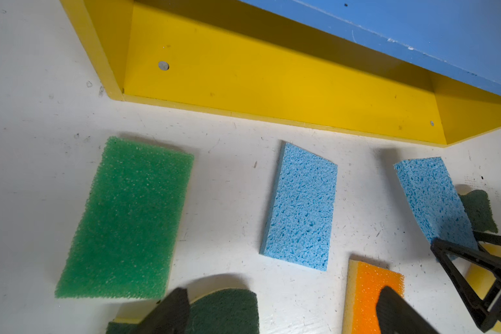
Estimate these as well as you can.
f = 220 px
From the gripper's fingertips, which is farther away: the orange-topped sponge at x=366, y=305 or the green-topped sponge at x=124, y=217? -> The orange-topped sponge
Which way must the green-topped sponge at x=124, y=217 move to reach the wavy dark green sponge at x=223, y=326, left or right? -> Right
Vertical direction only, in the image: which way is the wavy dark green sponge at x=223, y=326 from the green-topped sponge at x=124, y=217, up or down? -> Down
